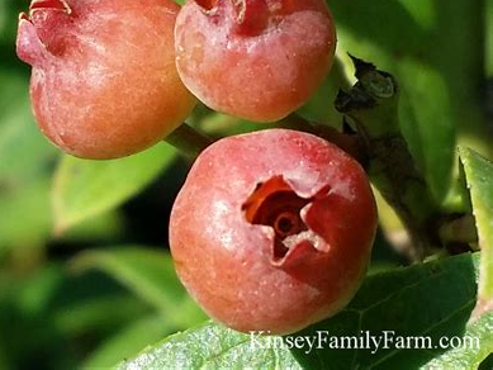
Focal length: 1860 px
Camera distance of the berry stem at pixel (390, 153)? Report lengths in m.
0.122

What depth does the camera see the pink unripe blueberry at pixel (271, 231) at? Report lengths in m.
0.106

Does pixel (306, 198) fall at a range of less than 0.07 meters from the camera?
No.

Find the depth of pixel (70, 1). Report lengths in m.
0.118

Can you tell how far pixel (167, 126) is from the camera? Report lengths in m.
0.116

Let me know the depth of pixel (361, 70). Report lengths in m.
0.121

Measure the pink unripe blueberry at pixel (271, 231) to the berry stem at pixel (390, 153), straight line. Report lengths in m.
0.018

